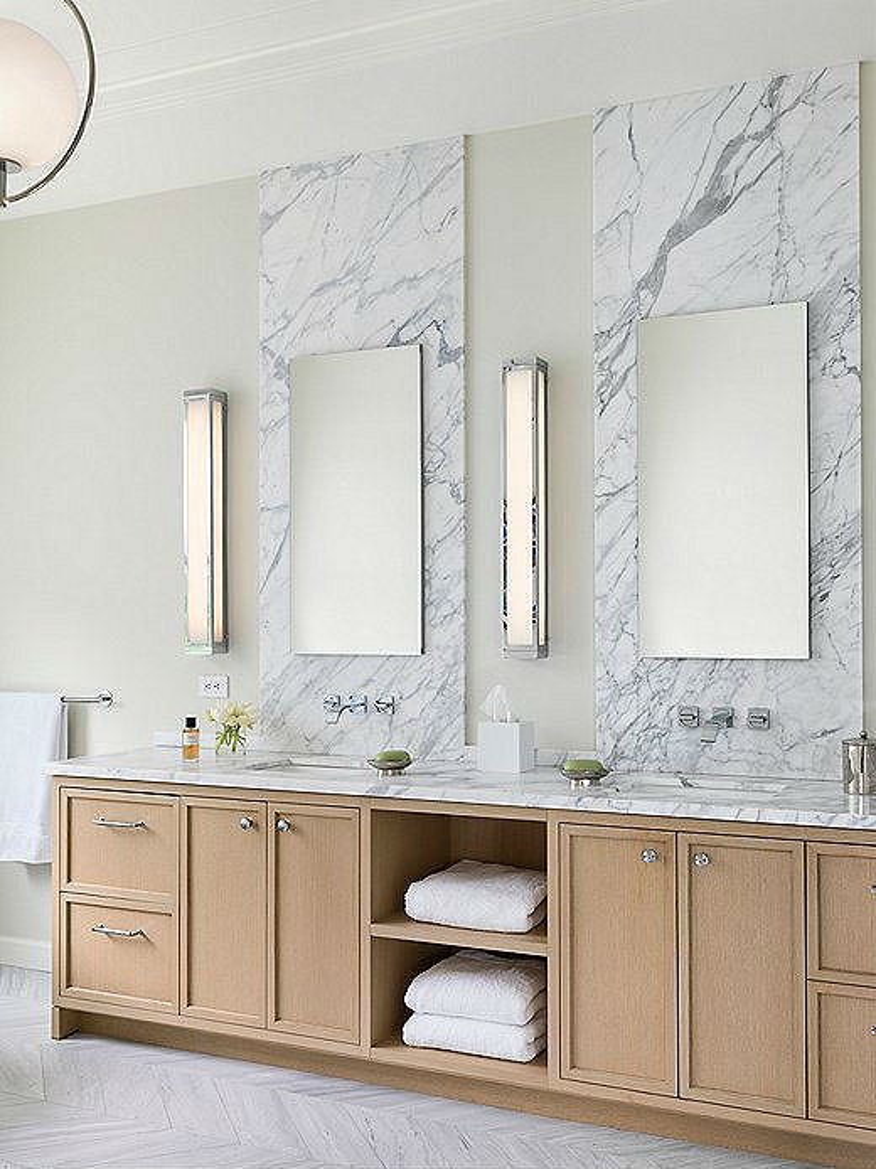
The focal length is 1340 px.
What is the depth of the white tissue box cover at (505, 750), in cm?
362.3
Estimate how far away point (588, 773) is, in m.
3.326
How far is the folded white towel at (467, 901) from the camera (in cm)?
336.9
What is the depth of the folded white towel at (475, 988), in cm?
334.0
